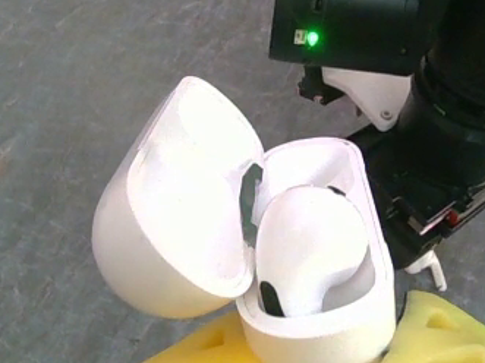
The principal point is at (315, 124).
Query: where is the white earbud relative to the camera? answer as x, y, z in mm, using x right, y down, z forward.
Result: (-1, 15, 74)
